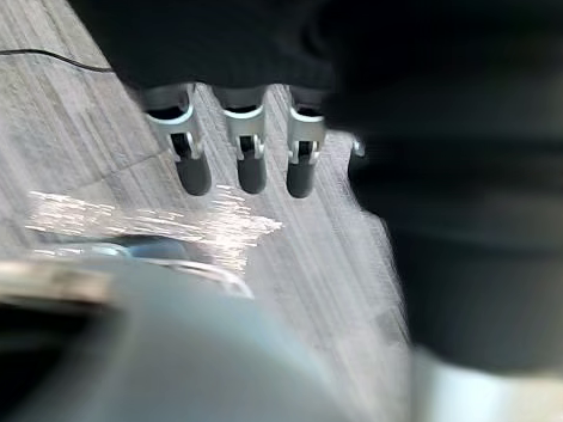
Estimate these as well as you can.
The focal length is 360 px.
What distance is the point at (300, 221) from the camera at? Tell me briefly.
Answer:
Roughly 767 millimeters.
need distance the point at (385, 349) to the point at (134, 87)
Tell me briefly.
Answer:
Best guess: 870 millimeters.
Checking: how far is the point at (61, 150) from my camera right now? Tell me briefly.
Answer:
Estimated at 647 millimeters.
